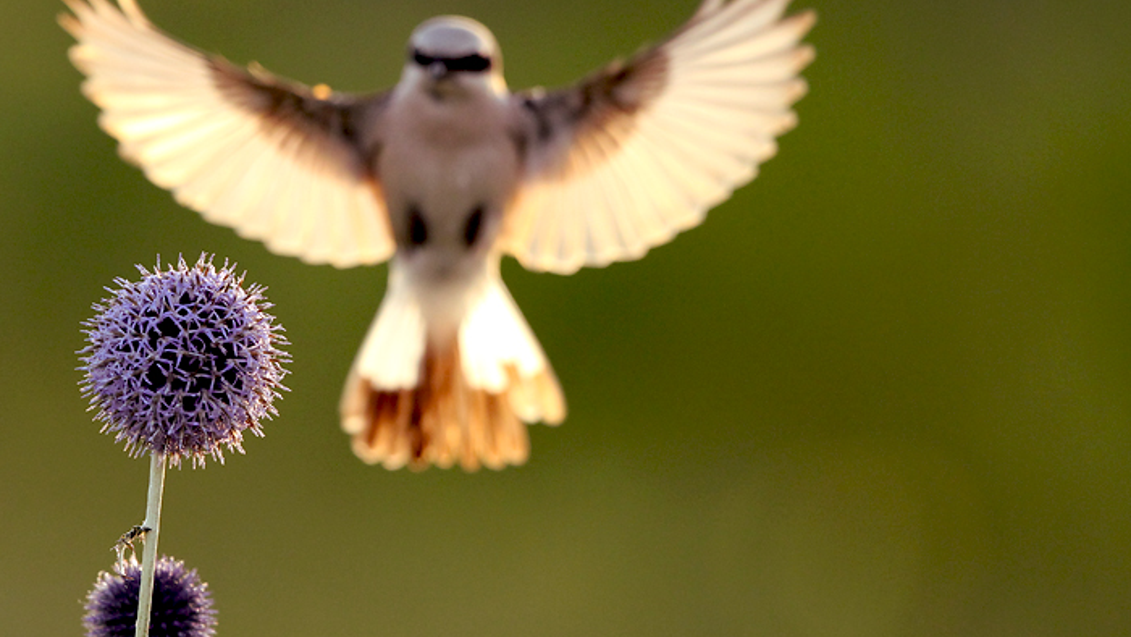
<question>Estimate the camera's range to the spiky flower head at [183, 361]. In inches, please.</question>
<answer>The spiky flower head at [183, 361] is at a depth of 16.4 in.</answer>
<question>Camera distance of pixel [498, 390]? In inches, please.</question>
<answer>The distance between the lens and pixel [498, 390] is 17.3 in.</answer>
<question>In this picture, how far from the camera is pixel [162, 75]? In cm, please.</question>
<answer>Seen from the camera, pixel [162, 75] lies at a depth of 44.4 cm.</answer>
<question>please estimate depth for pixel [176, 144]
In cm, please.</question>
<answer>Pixel [176, 144] appears at a camera distance of 44.5 cm.</answer>
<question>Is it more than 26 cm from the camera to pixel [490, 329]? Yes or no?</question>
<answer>Yes.</answer>
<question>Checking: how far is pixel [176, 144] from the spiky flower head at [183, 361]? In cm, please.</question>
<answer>The estimated distance from the spiky flower head at [183, 361] to pixel [176, 144] is 5.6 cm.</answer>
